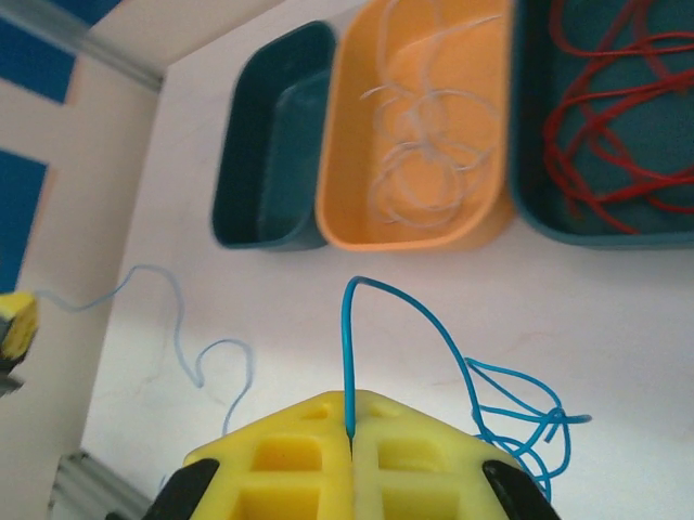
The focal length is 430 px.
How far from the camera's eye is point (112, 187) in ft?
2.633

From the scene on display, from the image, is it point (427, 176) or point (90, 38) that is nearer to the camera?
point (427, 176)

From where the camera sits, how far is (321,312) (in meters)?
0.435

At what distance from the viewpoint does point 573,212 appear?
30.0 centimetres

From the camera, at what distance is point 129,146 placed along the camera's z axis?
32.64 inches

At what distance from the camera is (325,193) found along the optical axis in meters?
0.379

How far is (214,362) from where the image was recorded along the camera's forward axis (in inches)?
20.77

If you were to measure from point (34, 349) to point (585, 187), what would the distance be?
2.694ft

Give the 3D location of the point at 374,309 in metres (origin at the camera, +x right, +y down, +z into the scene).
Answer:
(0.028, 0.046, 0.396)

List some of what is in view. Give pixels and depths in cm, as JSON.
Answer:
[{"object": "orange tray", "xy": [359, 118], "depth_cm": 41.8}]

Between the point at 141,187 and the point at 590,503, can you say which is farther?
the point at 141,187

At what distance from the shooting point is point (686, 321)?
253 millimetres

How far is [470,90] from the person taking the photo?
1.238ft

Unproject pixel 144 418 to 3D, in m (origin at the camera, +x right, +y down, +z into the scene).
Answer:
(-0.283, 0.224, 0.598)

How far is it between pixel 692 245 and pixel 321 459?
267 millimetres

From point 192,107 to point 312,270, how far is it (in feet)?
1.410

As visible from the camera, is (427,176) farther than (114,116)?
No

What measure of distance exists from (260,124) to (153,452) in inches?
17.94
